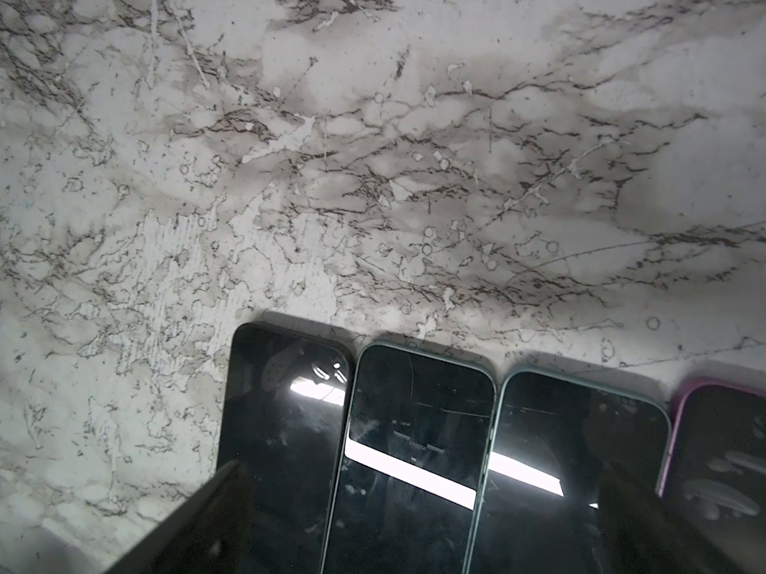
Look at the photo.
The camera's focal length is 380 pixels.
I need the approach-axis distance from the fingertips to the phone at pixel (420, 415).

Approx. 7.3 cm

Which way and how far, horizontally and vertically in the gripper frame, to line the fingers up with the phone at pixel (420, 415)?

Right: 0.1 cm, down: 5.4 cm

